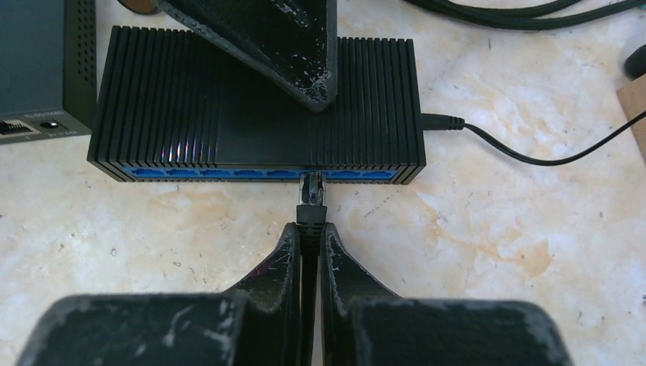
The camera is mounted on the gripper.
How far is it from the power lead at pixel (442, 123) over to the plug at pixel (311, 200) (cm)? 7.5 centimeters
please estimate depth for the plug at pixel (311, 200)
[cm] 14.4 centimeters
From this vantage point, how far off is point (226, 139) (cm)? 13.6 centimeters
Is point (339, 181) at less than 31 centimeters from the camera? yes
